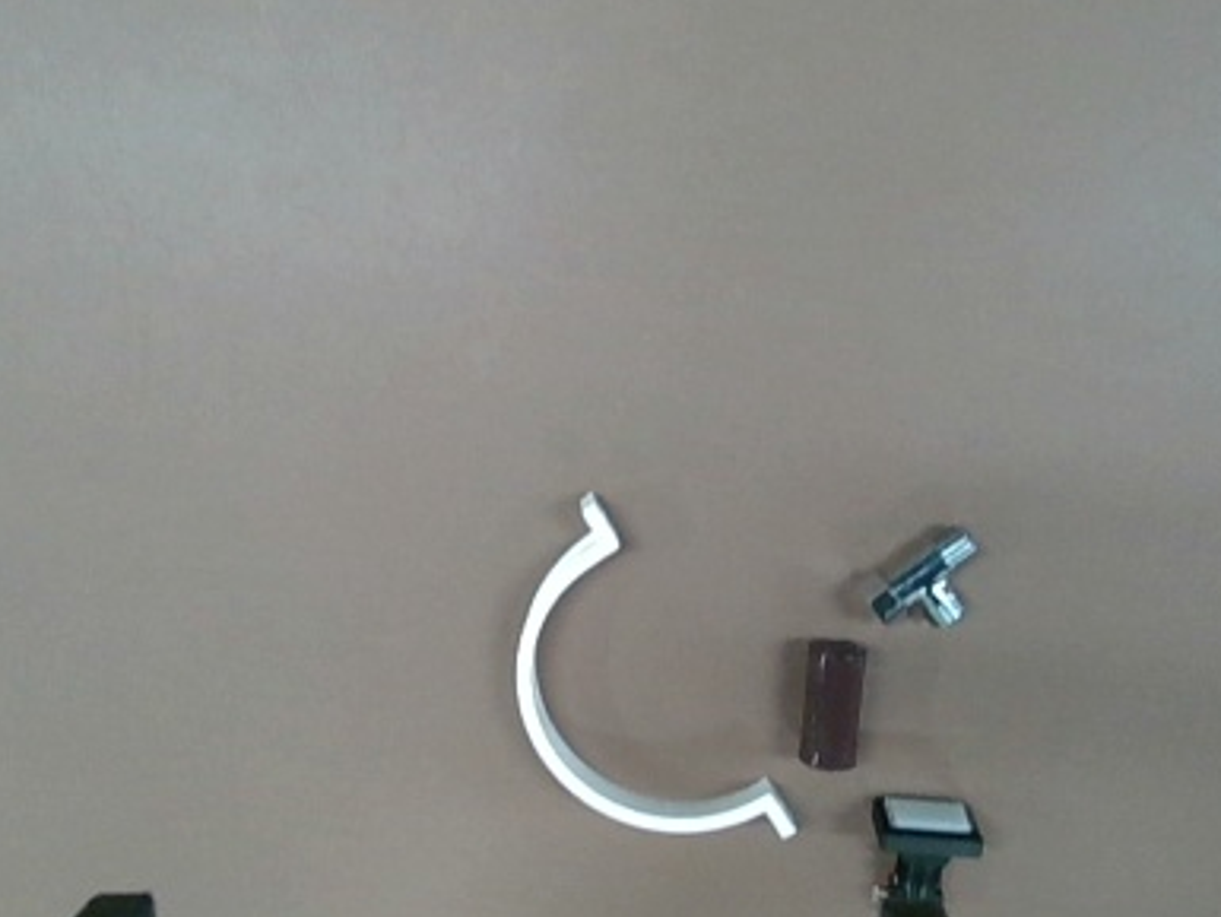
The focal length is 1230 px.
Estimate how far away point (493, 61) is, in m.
0.584
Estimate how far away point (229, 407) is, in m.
0.618
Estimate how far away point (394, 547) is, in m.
0.627
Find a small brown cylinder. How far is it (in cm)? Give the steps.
Location: (832, 683)
Edge pixels: (827, 770), (838, 643)
Size in the image = sqrt((838 - 827)**2 + (770 - 643)**2) = 127 px
Real size ~ 6.3 cm
Distance = focal length * real size / size in the image = 1230 * 6.3 / 127 = 61.0 cm
